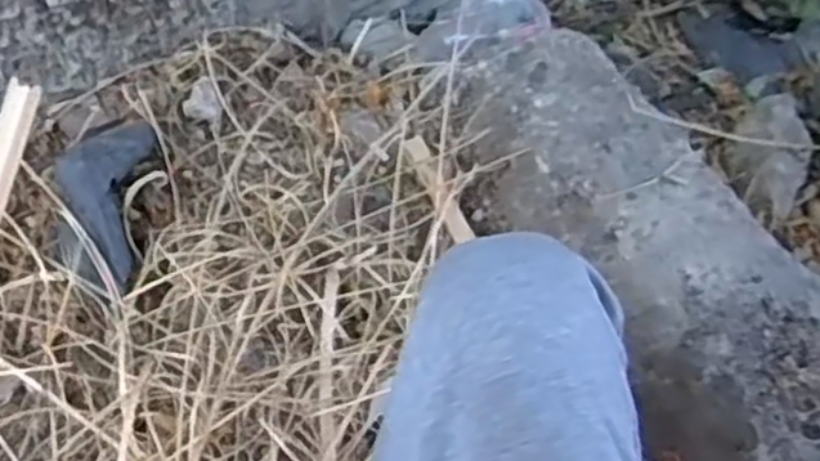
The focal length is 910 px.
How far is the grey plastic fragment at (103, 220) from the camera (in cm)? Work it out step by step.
Edge pixels: (128, 120), (98, 289)
Actual size ≈ 18.1 cm
Size in the image = sqrt((128 - 98)^2 + (289 - 120)^2) = 172 px
Depth = focal length * actual size / size in the image = 910 * 18.1 / 172 = 95.8 cm
